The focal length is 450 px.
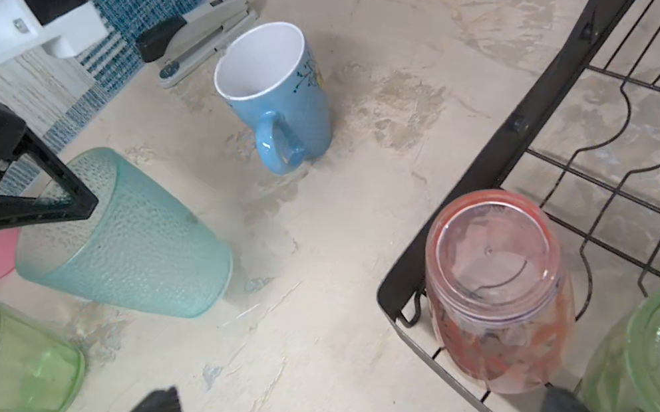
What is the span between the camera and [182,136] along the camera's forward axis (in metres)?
0.526

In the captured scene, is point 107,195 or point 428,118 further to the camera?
point 428,118

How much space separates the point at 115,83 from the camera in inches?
27.53

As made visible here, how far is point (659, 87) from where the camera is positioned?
0.329 meters

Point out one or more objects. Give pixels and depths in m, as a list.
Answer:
- peach-pink cup (493, 284): 0.210 m
- stapler (196, 38): 0.568 m

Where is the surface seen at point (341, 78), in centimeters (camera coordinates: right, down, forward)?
(1.4, -13.1, 48.0)

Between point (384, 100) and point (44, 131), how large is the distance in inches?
19.74

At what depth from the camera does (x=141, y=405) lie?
0.300 feet

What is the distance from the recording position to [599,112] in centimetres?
34.3

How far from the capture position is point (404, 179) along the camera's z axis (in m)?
0.389

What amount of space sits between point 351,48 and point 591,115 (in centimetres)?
26.1

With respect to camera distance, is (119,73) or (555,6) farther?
(119,73)

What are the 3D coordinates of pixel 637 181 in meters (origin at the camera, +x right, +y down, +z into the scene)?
(0.220, -0.017, 0.306)

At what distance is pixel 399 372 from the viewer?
31.8cm

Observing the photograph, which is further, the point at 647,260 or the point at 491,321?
the point at 647,260

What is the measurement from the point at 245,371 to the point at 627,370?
26.4cm

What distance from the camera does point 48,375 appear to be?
1.235 feet

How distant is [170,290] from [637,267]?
12.49 inches
